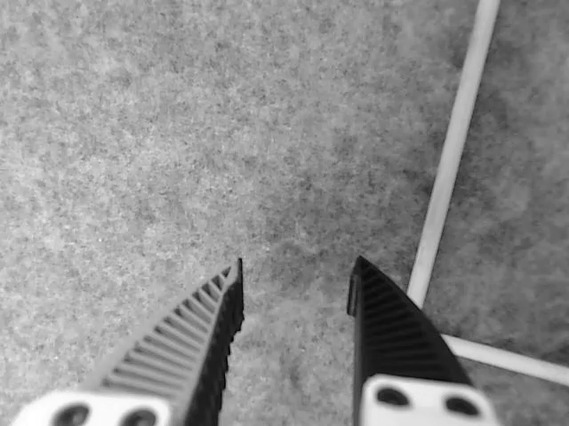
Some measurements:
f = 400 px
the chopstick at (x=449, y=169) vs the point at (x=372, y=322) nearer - The point at (x=372, y=322).
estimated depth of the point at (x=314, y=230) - 5 in.
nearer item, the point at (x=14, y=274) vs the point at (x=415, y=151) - The point at (x=415, y=151).
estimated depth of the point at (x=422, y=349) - 3 in.
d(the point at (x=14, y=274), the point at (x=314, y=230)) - 4 in.
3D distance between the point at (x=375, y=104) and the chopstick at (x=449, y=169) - 1 in.
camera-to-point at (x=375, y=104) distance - 5 in.
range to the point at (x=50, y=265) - 5 in.
